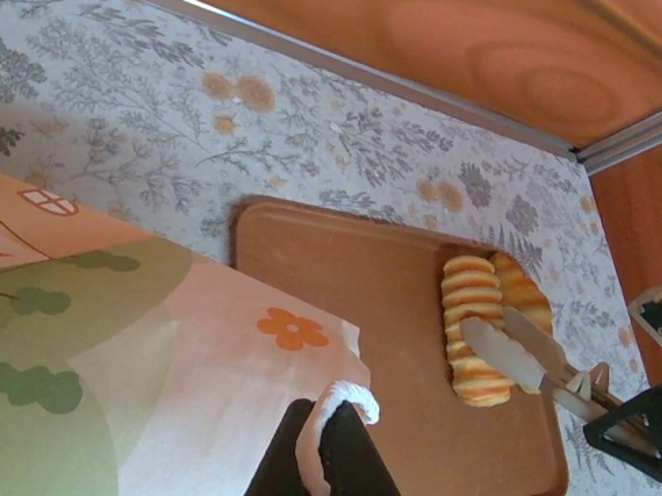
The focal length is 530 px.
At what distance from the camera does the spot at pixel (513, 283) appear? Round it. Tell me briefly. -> Depth: 57cm.
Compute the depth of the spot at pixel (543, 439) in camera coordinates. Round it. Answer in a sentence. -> The spot at pixel (543, 439) sits about 57cm away.
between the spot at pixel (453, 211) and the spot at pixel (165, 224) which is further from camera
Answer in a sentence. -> The spot at pixel (453, 211) is more distant.
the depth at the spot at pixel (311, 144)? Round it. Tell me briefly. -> Estimated at 52cm.
